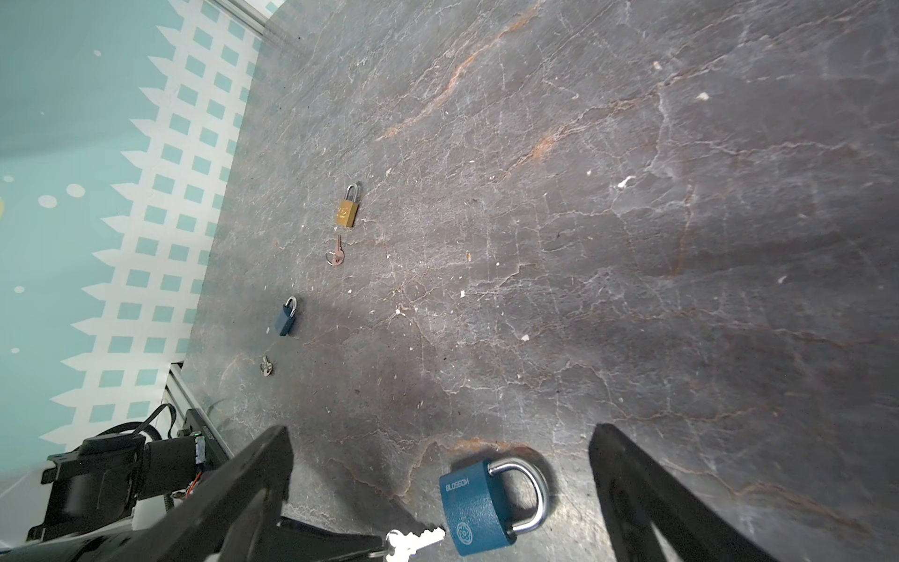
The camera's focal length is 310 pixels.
If the brass padlock at (348, 207) and the small blue padlock at (472, 492) were towed in a line straight toward the camera, would the small blue padlock at (472, 492) be in front?
Answer: yes
To get farther from the brass padlock at (348, 207), which way should the gripper slide sideways in the camera's view, right or left?
Answer: right
